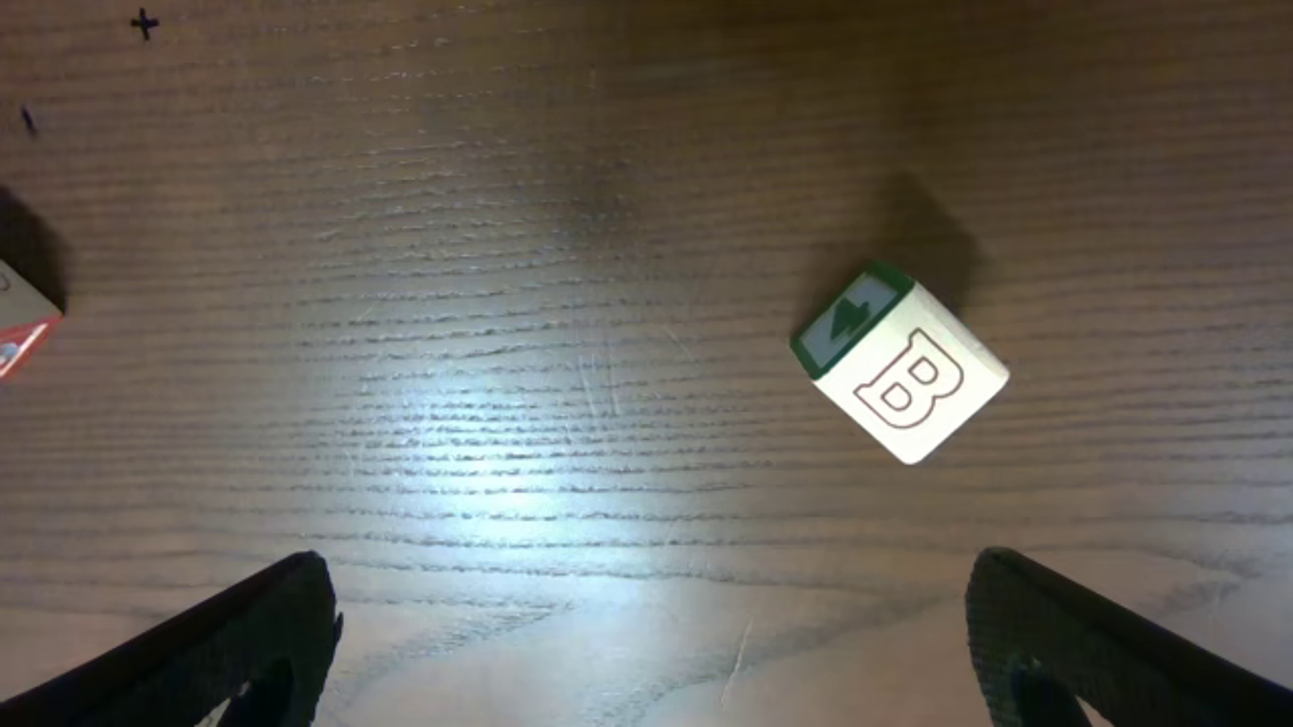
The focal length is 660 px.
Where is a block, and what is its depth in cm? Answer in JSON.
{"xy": [900, 364], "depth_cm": 13.6}
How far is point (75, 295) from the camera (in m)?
0.165
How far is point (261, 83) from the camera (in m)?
0.148
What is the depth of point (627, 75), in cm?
14.7
